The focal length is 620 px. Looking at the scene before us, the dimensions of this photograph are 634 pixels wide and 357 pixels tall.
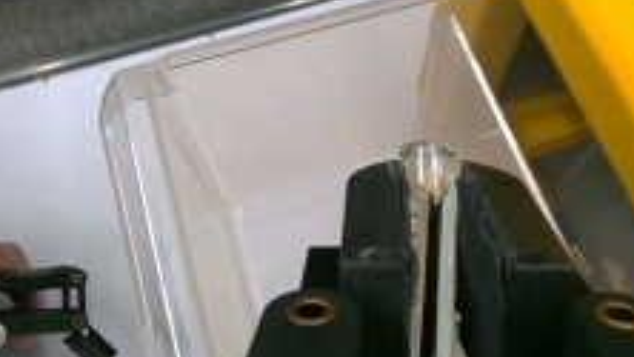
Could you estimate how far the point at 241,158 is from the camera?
18.3cm

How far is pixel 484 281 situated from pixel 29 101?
18.05 inches

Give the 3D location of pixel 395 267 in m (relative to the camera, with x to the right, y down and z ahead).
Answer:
(0.010, 0.011, 0.075)

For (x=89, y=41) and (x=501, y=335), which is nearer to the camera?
(x=501, y=335)

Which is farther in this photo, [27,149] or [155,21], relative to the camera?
[155,21]

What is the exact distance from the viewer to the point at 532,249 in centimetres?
7.4

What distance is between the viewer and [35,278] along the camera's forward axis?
32.4 cm

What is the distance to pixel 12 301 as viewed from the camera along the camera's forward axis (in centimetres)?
33.1

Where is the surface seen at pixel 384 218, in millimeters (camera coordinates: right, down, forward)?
(9, 5, 86)

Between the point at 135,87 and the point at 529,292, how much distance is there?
0.094 metres

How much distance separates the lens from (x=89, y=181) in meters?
0.445

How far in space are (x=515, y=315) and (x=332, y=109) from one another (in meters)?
0.111

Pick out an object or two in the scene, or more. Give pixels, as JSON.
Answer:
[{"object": "small clear tube", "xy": [429, 252]}]

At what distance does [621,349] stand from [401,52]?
0.371ft

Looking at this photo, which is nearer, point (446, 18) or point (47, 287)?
point (446, 18)

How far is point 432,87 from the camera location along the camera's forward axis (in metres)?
0.168

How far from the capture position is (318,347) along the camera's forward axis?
0.212 feet

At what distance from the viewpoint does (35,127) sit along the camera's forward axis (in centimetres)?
46.1
